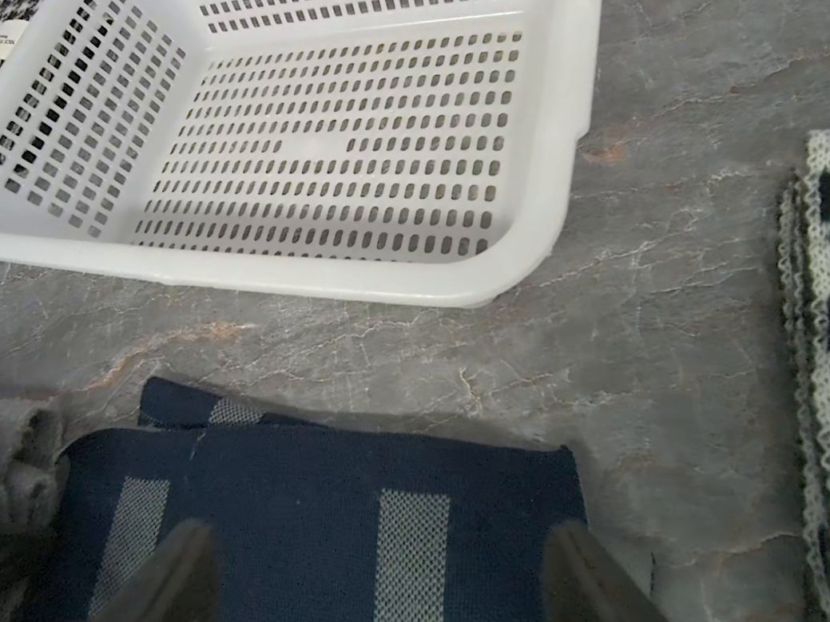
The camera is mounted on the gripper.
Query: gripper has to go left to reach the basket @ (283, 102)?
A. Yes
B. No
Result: A
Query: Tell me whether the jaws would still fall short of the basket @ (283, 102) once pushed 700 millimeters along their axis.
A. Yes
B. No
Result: B
